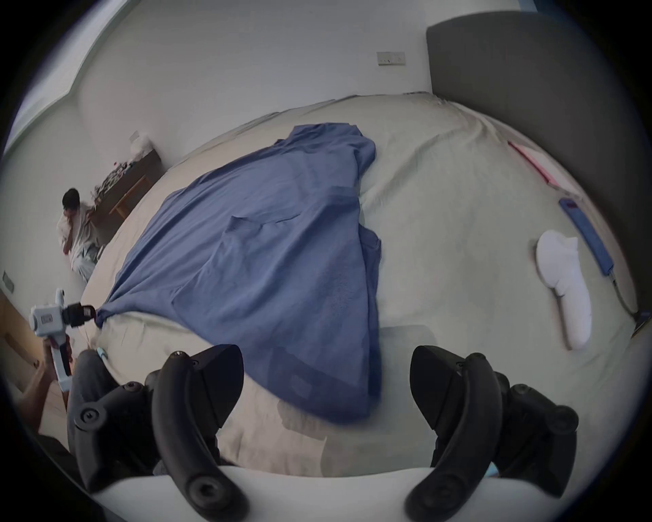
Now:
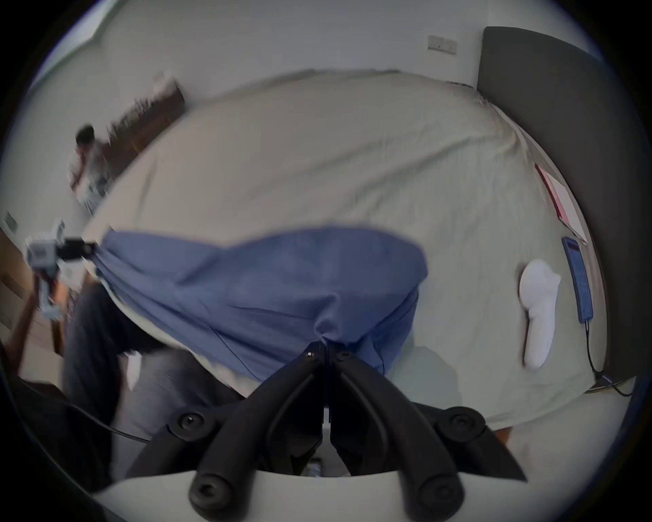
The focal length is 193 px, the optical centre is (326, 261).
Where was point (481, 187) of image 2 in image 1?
[464, 178]
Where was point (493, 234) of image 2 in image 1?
[493, 220]
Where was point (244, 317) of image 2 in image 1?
hidden
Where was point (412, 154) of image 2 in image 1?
[385, 165]
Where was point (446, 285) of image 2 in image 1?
[460, 292]
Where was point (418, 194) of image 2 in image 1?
[401, 202]
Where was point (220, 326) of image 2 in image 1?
hidden
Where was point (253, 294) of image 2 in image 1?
hidden
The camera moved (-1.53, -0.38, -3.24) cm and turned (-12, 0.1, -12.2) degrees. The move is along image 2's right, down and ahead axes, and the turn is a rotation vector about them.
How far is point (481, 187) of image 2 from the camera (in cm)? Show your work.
In image 1: (464, 178)
Lens distortion: too large to triangulate
Depth by eye ~ 23.7 cm
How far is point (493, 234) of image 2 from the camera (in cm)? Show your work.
In image 1: (493, 220)
Lens distortion: too large to triangulate
Depth by eye ~ 19.7 cm
